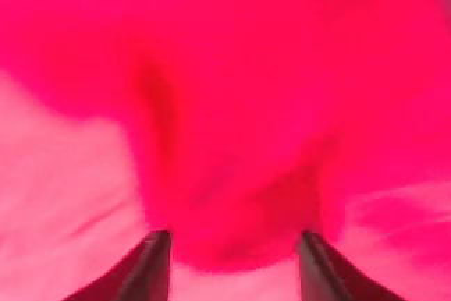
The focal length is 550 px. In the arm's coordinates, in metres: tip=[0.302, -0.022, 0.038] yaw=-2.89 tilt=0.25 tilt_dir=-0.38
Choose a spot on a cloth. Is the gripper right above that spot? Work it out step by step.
Cloth: pixel (68, 43)
Where the gripper would land: (250, 181)
Error right in the picture ≈ -0.054 m
Error up in the picture ≈ 0.038 m
Picture right, in the arm's axes = (cos(yaw), sin(yaw)) = (cos(-2.89), sin(-2.89)) = (-0.969, -0.249)
Picture up, in the arm's axes = (-sin(yaw), cos(yaw)) = (0.249, -0.969)
Move = error right · picture right + error up · picture up = -0.054 · (-0.969, -0.249) + 0.038 · (0.249, -0.969) = (0.062, -0.023) m
New position = tip + move = (0.302, -0.022) + (0.062, -0.023) = (0.364, -0.045) m
Length of the move = √(0.062² + (-0.023)²) = 0.066 m
Lined up (within 0.02 m)? 0.066 ≥ 0.02, so no
